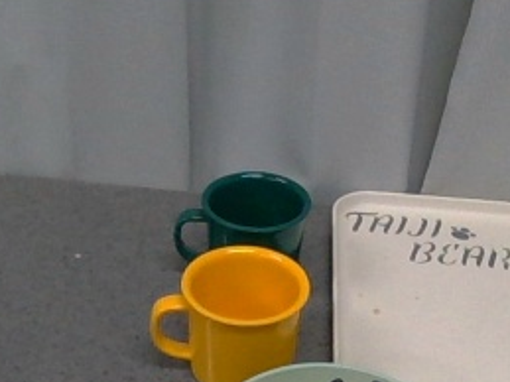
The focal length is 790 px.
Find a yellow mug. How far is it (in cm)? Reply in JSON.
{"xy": [245, 294], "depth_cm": 51.0}
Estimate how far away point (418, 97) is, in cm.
65.0
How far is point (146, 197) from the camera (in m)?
0.702
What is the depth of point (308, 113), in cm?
66.2
